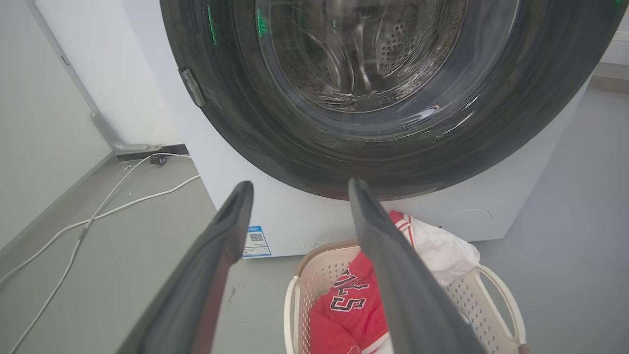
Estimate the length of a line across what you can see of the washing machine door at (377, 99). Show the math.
Real size ~ 47.0 cm
Endpoints: (192, 99), (570, 99)
Size in pixels = 570 - 192 = 378 px
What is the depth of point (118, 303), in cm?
55.9
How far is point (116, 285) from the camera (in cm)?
60.1
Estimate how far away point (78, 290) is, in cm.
59.8
